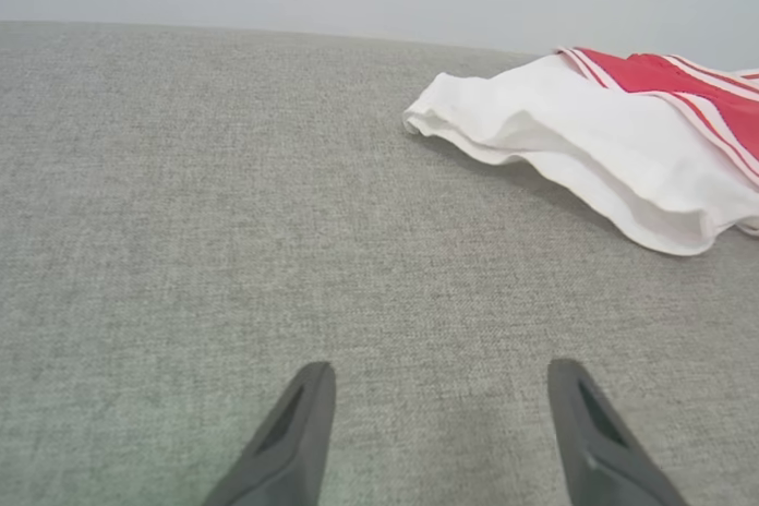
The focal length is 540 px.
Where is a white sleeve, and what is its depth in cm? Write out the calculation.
Position in the image: (604, 141)
Edges: (459, 77), (754, 223)
Apparent span = sqrt((754 - 459)^2 + (223 - 77)^2) = 329 px
Real span ≈ 12.3 cm
Distance from the camera = focal length * real span / apparent span = 540 * 12.3 / 329 = 20.2 cm
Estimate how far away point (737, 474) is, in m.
0.135
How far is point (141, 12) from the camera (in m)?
0.416
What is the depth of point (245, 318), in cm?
14.3
